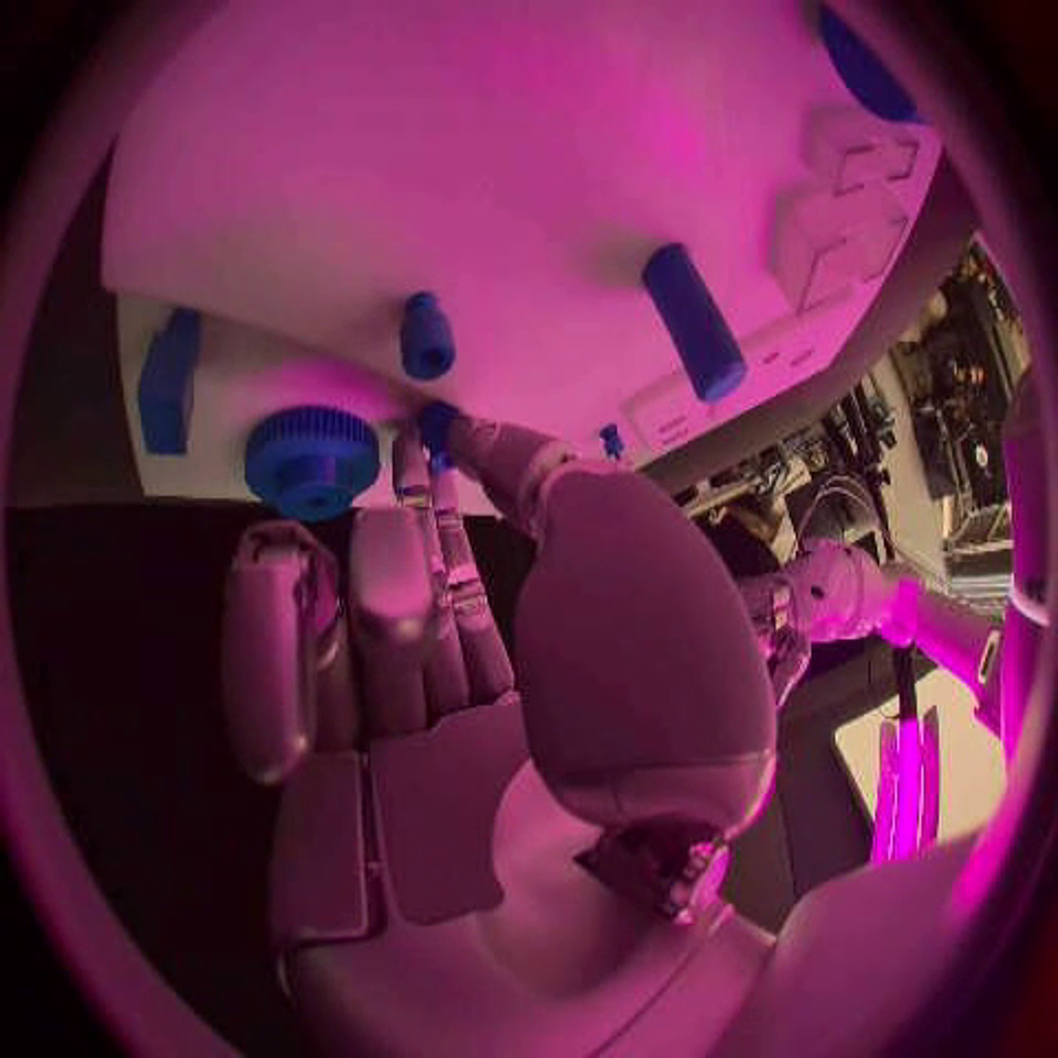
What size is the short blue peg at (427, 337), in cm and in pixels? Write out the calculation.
Physical size ~ 1.8 cm
Edges: (427, 294), (427, 380)
Size in pixels = 380 - 294 = 86 px
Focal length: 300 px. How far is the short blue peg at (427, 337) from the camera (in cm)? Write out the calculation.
Distance = focal length * physical size / size in pixels = 300 * 1.8 / 86 = 6.3 cm
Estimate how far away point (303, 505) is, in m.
0.11
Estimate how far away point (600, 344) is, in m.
0.11
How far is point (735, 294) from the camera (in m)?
0.10
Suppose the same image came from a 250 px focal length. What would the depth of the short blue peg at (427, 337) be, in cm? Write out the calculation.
Distance = focal length * physical size / size in pixels = 250 * 1.8 / 86 = 5.2 cm
